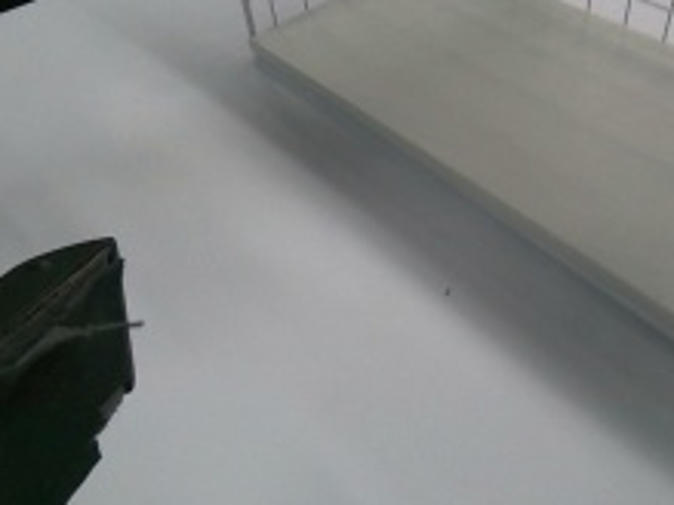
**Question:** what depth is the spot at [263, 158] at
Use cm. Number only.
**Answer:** 34.6

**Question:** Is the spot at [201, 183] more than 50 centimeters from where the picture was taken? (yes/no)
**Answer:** no

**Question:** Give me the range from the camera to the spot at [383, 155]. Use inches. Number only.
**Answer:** 13.2

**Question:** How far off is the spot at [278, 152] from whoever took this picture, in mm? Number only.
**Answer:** 348

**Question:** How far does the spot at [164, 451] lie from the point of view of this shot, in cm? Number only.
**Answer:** 24.7

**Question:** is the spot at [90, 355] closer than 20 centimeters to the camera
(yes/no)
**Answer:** yes

